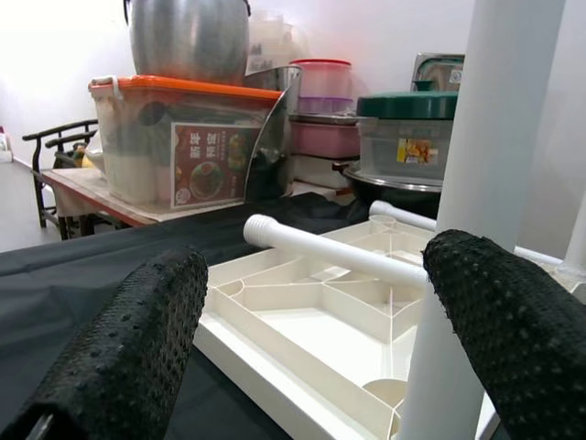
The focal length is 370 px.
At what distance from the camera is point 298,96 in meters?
1.01

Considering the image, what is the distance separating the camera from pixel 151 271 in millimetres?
79

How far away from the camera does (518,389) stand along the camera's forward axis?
66 millimetres

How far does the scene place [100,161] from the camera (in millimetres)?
1043

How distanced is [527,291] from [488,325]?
11mm

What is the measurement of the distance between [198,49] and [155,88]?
0.568ft

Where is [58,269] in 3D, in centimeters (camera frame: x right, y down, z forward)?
(-32.9, 6.7, 51.5)

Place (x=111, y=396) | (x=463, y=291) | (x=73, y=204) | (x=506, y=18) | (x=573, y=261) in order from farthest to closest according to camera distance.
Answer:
(x=73, y=204) > (x=573, y=261) > (x=506, y=18) > (x=463, y=291) > (x=111, y=396)

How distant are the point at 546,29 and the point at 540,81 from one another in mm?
17

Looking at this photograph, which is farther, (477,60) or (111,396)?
(477,60)

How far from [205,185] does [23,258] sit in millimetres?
387

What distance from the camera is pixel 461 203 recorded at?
5.67 inches

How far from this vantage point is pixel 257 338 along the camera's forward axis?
370mm

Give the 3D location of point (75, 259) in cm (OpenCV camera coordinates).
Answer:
(-32.4, 5.8, 54.7)

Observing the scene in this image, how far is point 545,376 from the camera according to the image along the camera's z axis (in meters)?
0.06

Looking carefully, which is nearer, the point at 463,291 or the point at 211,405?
the point at 463,291

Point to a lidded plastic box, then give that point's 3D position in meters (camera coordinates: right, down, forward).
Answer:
[182,137], at (-0.234, -0.172, 0.776)

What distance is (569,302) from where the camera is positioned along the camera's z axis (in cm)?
6.6
